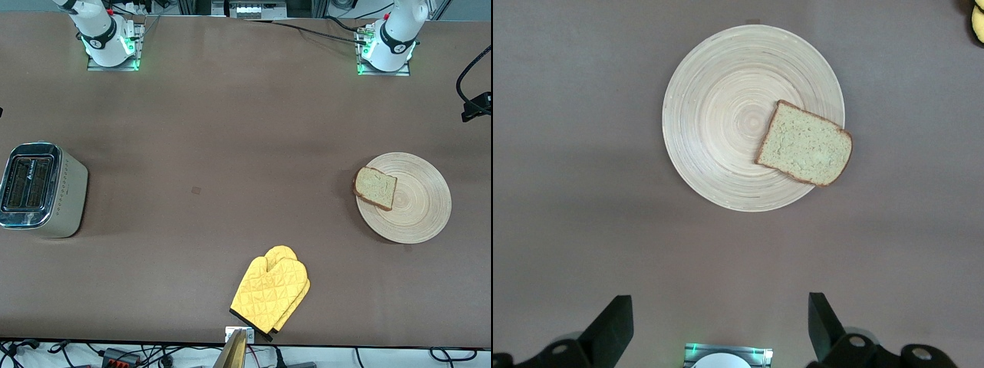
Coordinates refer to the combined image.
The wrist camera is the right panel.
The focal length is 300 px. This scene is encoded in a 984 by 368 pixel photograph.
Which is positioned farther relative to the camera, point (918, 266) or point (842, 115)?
point (918, 266)

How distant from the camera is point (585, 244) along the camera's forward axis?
58.3 cm

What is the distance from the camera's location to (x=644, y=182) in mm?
552

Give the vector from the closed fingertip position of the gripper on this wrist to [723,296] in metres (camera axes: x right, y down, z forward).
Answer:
(-0.026, 0.166, 0.452)

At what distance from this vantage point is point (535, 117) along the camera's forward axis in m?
0.518

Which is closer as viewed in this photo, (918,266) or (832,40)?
(832,40)

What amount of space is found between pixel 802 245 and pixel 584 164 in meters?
0.439

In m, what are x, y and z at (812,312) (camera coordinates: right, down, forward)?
(0.034, 0.059, 0.140)

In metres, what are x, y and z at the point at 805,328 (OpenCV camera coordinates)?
(0.139, 0.304, 0.637)

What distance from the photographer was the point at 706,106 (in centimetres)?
50.7

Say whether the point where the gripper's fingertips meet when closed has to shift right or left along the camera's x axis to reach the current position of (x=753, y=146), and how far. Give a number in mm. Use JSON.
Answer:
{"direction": "right", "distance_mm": 33}

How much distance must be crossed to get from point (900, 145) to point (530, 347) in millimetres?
873

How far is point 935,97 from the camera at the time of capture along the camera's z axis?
1.674 ft

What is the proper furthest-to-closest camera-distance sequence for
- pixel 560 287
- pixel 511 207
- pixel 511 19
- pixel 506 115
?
pixel 560 287, pixel 511 207, pixel 506 115, pixel 511 19

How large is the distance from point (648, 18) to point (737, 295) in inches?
21.15

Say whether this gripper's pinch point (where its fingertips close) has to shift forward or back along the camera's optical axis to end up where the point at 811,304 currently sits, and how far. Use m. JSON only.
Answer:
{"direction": "back", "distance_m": 0.022}

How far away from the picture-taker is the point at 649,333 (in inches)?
25.19

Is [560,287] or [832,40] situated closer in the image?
[832,40]

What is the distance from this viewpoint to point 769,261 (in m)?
0.595

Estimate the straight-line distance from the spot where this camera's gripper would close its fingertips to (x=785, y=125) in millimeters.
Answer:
380

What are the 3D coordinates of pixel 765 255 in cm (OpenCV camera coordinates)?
(4.8, 13.4, 59.1)

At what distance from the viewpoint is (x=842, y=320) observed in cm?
63.1

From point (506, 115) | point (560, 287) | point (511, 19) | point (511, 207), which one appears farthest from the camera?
point (560, 287)

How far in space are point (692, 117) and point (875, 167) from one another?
0.343 m

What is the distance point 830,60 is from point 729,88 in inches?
6.98

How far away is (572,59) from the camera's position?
49.3cm

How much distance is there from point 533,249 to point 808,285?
0.558 meters
